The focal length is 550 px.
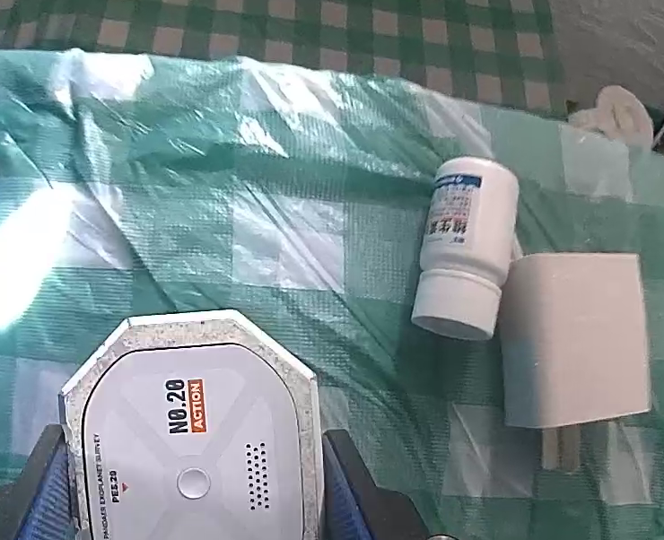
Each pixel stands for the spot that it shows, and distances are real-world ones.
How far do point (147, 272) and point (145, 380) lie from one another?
0.059 meters

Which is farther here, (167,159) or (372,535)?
(167,159)

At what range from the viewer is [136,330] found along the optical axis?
109mm

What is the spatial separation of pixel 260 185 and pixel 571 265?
0.099 metres

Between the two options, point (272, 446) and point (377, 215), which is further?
point (377, 215)

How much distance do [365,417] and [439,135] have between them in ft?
0.315

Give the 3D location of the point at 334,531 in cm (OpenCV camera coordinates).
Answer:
(0.2, 5.2, 10.3)

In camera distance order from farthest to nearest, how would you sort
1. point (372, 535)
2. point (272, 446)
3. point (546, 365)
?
point (546, 365) → point (272, 446) → point (372, 535)

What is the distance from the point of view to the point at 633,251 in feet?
0.633

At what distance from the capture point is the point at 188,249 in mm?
162

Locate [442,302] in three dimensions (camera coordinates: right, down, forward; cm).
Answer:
(3.1, 0.9, 15.1)

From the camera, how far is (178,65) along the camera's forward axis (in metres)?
0.174

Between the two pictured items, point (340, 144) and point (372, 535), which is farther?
point (340, 144)

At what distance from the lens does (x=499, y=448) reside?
0.168m

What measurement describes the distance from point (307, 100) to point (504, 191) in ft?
0.232

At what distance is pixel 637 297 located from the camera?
0.160m

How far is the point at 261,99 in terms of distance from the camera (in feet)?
0.576

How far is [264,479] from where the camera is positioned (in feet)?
0.347

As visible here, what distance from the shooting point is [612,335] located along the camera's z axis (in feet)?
0.508

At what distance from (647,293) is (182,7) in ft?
1.796

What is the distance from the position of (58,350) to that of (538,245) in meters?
0.162

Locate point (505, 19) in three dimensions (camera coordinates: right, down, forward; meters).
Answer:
(0.231, -0.307, 0.620)

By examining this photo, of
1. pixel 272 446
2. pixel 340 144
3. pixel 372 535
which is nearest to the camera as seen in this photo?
pixel 372 535
